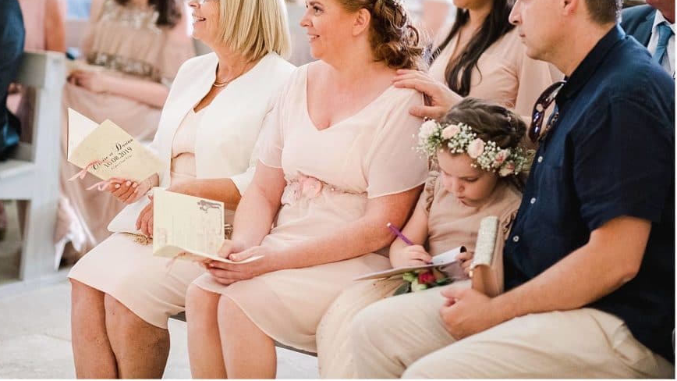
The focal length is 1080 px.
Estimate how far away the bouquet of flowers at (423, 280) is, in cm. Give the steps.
Endpoints: (394, 292), (452, 281)
True size ≈ 14.5 cm
Size in pixels = √((452 - 394)² + (292 - 281)²) = 59 px
Distance from the camera = focal length · true size / size in pixels = 1080 · 14.5 / 59 = 265.4 cm
